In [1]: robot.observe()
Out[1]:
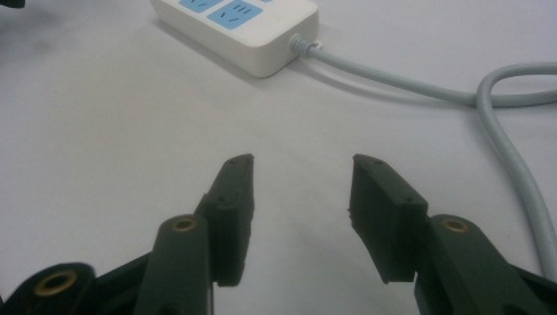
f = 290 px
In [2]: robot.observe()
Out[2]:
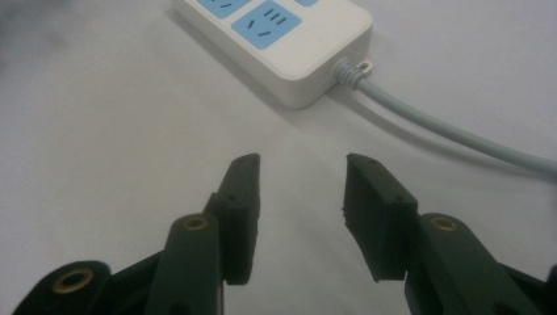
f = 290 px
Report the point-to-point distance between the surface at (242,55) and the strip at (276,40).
~2.5 cm
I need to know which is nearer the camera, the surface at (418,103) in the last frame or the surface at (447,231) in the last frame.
the surface at (447,231) in the last frame
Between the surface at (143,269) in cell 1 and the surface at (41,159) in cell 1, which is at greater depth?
the surface at (41,159) in cell 1
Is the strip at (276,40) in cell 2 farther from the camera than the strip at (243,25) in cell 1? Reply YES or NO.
NO
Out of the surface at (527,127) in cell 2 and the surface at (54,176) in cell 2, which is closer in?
the surface at (527,127) in cell 2
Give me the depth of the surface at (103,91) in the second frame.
~21.4 cm
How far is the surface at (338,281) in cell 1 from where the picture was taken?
~13.4 cm
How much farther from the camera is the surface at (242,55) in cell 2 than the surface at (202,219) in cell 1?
11.3 cm
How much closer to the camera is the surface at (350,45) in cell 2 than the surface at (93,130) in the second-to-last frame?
4.2 cm
